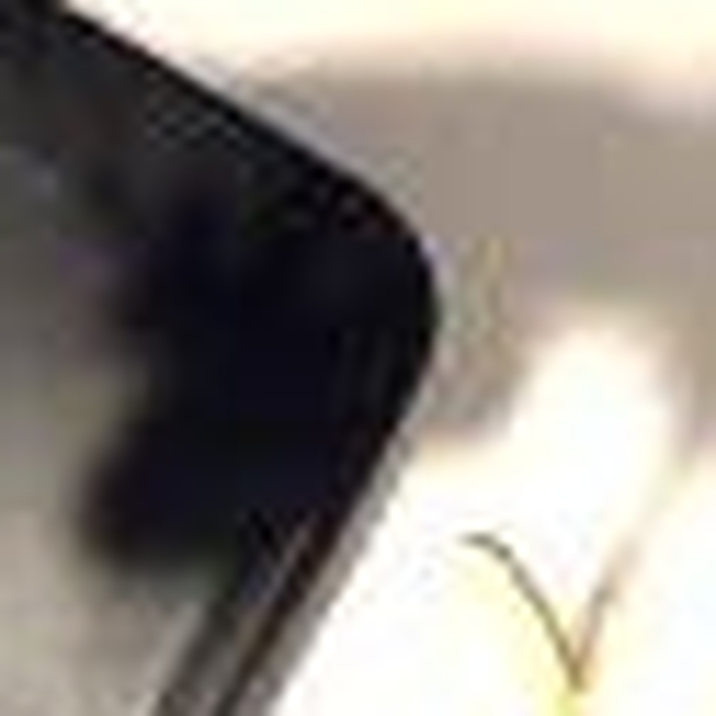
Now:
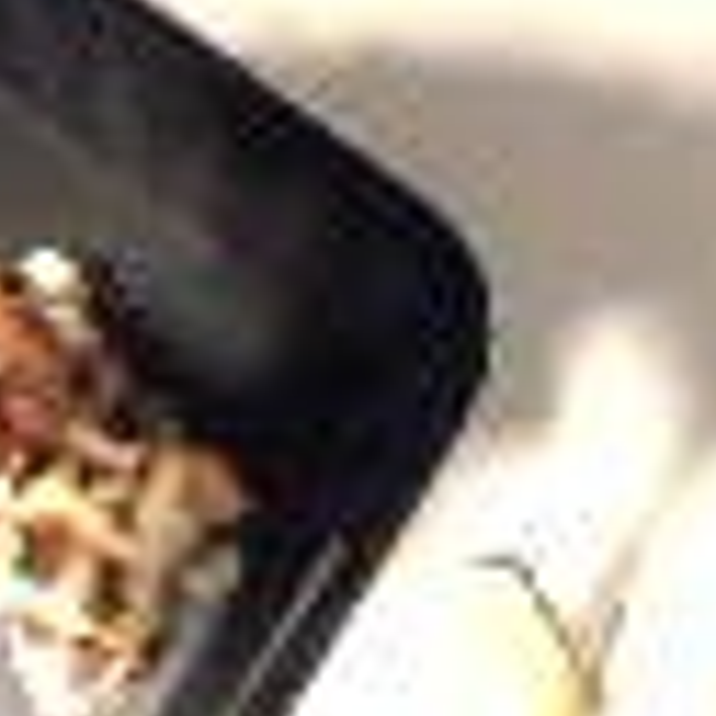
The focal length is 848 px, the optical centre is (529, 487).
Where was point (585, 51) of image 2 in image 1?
[530, 38]
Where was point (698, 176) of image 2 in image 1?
[652, 152]
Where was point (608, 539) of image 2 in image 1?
[603, 537]
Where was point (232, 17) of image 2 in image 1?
[182, 30]
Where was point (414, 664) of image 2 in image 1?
[401, 650]
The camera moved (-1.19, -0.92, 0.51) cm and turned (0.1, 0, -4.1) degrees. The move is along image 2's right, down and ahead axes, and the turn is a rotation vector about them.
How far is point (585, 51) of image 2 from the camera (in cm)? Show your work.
In image 1: (530, 38)
Lens distortion: too large to triangulate
Depth by eye ≈ 42.6 cm
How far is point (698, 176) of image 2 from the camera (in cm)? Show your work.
In image 1: (652, 152)
Lens distortion: too large to triangulate
Depth by eye ≈ 44.8 cm
